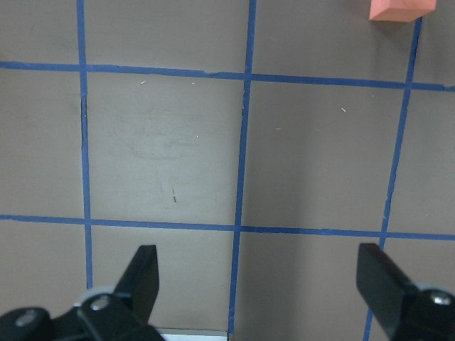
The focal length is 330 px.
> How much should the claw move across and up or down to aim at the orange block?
The offset is 0.200 meters to the right and 0.182 meters up.
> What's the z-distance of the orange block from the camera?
That's 0.420 meters.
